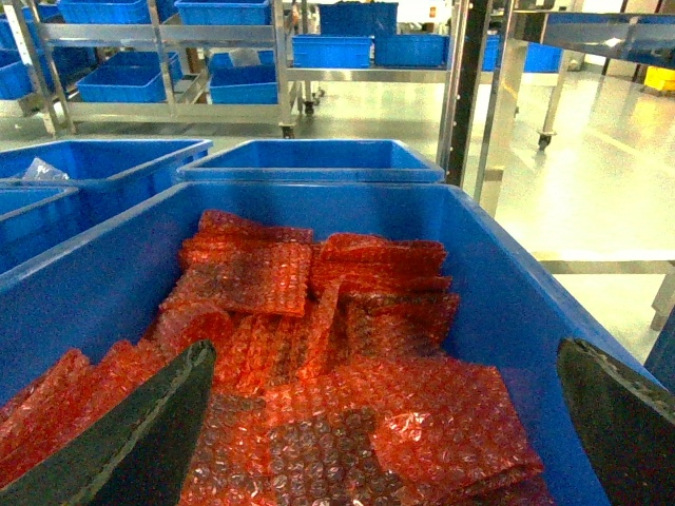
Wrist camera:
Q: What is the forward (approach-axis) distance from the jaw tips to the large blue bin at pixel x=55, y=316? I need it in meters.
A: I'd say 0.148 meters.
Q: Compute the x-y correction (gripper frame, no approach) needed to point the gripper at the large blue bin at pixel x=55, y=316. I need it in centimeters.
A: In gripper coordinates, pointing the fingers straight at the large blue bin at pixel x=55, y=316 calls for a shift of 20.7 centimeters to the left and 10.4 centimeters down.
